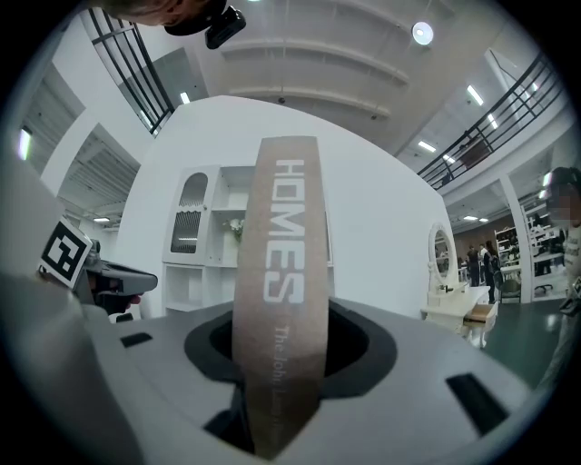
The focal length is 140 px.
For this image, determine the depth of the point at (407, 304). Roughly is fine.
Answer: Approx. 0.9 m.
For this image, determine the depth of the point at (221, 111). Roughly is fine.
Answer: Approx. 1.3 m.
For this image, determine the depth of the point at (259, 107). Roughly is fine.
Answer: Approx. 1.3 m.
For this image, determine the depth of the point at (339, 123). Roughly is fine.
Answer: Approx. 3.3 m.
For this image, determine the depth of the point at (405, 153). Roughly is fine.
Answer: Approx. 3.4 m.
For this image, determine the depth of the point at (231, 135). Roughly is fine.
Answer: Approx. 1.2 m.
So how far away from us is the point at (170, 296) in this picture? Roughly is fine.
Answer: Approx. 0.6 m.
